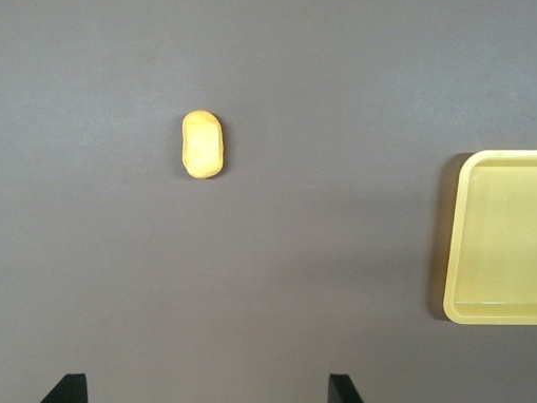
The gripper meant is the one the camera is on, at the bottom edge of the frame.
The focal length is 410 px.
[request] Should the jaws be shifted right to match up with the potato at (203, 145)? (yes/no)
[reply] no
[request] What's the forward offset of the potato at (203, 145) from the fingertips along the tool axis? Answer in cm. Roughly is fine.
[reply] approximately 40 cm
